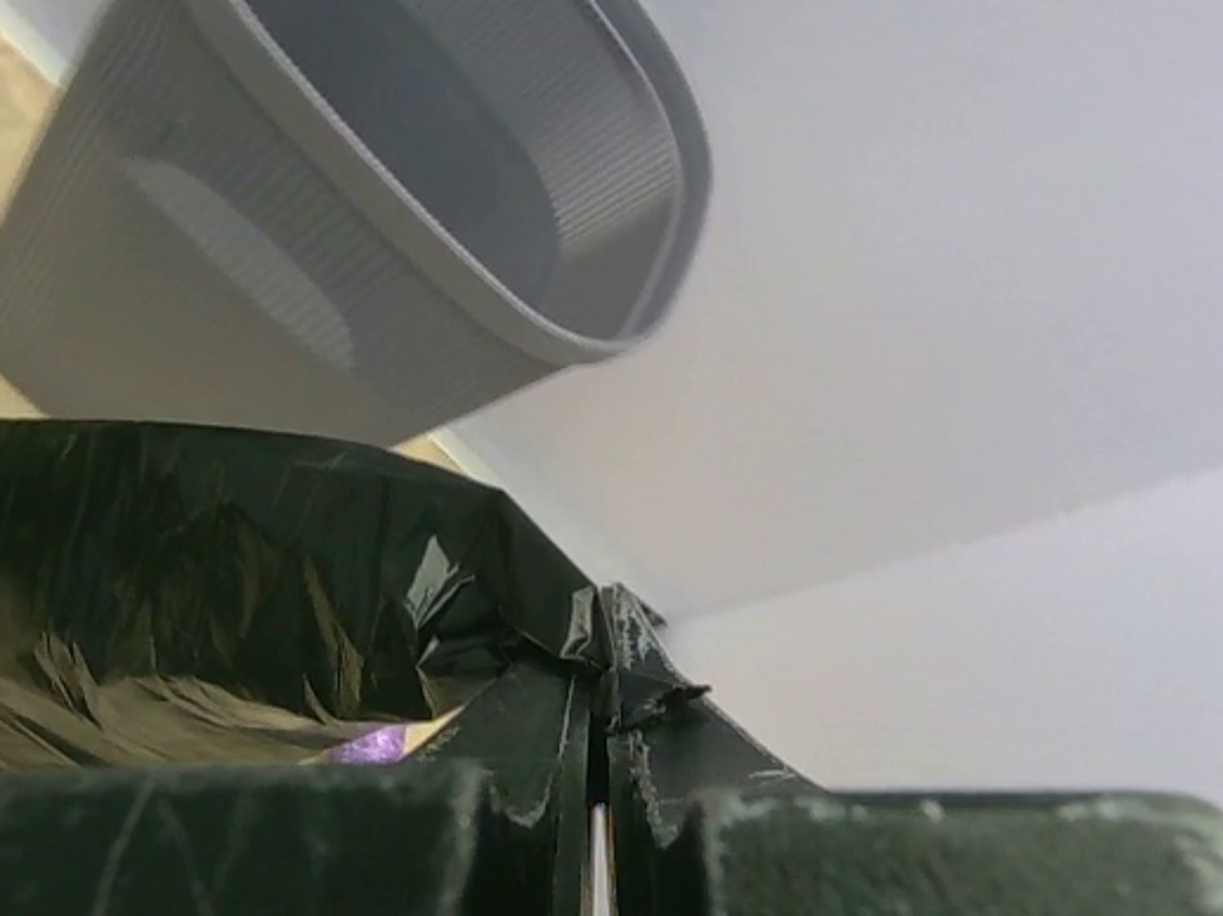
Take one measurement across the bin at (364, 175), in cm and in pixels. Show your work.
True size ≈ 31.8 cm
Edges: (22, 179), (707, 179)
Size in pixels = 707 - 22 = 685 px
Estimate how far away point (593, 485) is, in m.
0.729
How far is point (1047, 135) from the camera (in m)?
0.470
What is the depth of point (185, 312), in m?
0.389
